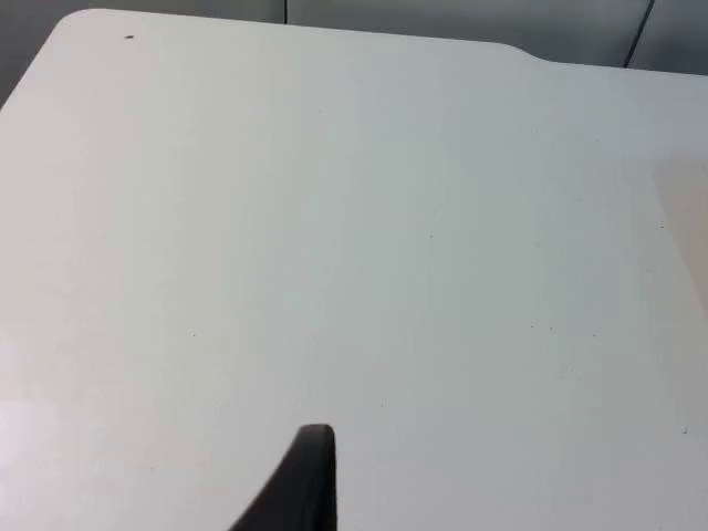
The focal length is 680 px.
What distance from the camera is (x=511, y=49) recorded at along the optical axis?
2.538ft

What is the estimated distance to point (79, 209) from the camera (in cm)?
55.6

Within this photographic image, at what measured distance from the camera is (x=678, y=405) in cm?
47.3

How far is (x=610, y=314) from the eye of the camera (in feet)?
1.712

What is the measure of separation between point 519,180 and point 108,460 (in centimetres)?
41.4

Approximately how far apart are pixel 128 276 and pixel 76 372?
0.289ft

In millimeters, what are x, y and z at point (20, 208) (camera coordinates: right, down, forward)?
(-272, -56, 552)

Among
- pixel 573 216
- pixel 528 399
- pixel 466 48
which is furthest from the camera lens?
pixel 466 48

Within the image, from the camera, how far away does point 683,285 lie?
54.8 cm

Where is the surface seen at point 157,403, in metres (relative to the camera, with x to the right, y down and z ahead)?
(-0.130, 0.082, 0.444)

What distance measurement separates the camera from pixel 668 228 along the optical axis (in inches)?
23.29

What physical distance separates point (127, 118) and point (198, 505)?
389mm

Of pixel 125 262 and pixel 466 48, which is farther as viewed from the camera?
pixel 466 48

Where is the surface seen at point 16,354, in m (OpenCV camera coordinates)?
(-0.230, 0.052, 0.461)

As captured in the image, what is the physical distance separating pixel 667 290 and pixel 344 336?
0.263 meters

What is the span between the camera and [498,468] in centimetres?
43.1

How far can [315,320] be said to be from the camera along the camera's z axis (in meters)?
0.499

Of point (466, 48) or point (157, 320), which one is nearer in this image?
point (157, 320)

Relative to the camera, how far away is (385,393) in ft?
1.514

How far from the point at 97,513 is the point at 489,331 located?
11.29 inches

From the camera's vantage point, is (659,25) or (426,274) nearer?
(426,274)

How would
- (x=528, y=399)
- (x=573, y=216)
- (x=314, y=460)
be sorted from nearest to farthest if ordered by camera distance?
1. (x=314, y=460)
2. (x=528, y=399)
3. (x=573, y=216)

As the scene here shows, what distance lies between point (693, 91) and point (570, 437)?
18.86 inches
